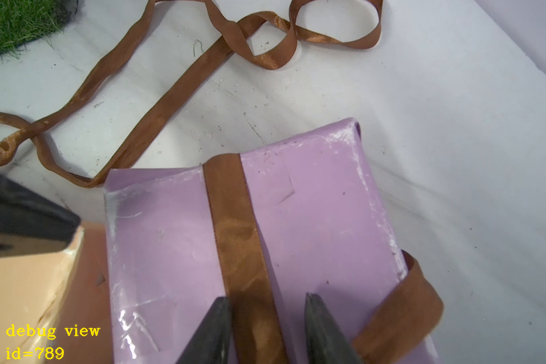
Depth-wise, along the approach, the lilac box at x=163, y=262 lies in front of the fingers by 1.2cm.
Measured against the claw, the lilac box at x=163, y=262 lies left.
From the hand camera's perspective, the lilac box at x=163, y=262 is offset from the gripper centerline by 1.3cm up.
